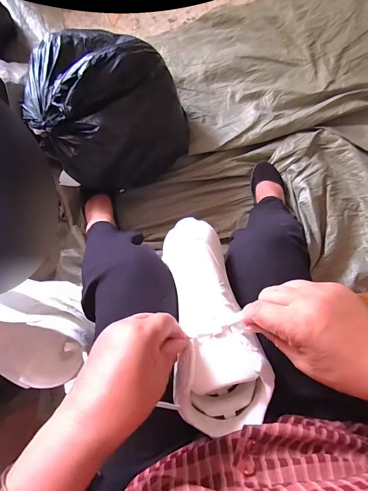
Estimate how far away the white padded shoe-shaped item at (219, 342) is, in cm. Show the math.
Opposite edges: (202, 220), (218, 437)
True span ≈ 25.7 cm
Apparent span = √((218 - 202)² + (437 - 220)²) = 218 px
Focal length ≈ 290 px
Depth = focal length × true span / apparent span = 290 × 25.7 / 218 = 34.2 cm
